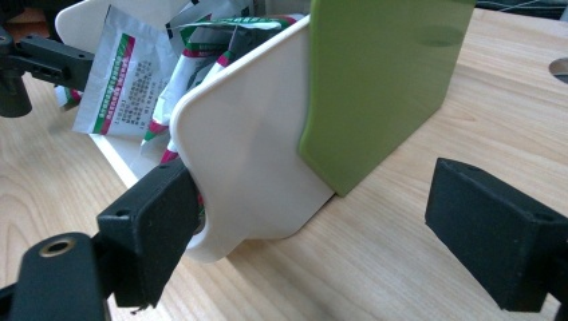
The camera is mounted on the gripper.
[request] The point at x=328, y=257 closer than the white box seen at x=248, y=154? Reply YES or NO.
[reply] NO.
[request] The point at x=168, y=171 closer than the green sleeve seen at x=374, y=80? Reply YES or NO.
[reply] YES.
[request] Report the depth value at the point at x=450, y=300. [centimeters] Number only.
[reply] 13.6
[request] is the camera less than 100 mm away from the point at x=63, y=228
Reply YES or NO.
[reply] NO.
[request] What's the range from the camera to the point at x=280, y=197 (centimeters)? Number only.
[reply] 13.9
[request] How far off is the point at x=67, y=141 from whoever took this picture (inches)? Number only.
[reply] 10.4
